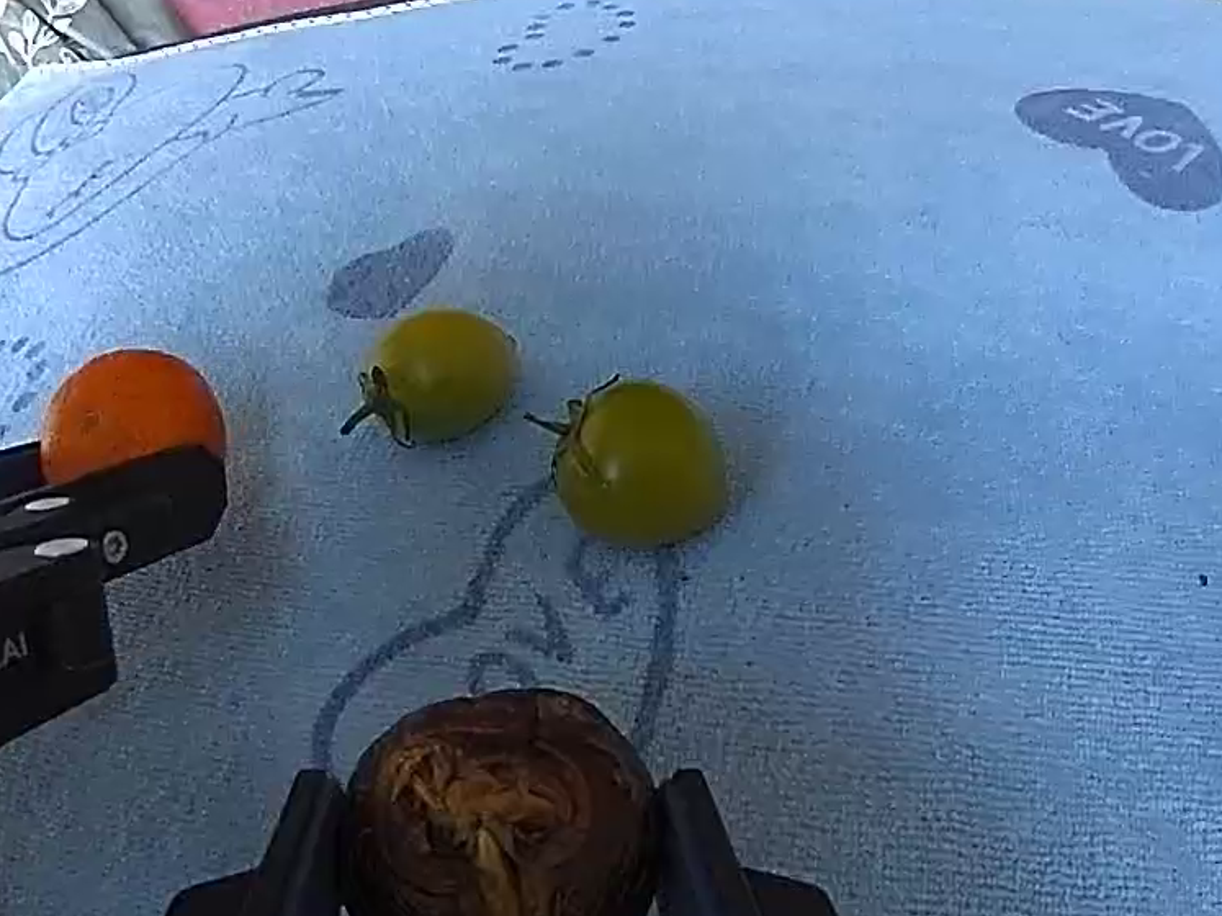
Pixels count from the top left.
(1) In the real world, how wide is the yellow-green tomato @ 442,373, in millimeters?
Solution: I'd say 31mm.
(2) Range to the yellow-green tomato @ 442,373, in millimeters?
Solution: Somewhere near 202mm.
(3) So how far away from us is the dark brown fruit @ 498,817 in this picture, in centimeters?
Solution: The depth is 11cm.
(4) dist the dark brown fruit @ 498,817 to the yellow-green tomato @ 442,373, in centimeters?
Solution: About 11cm apart.
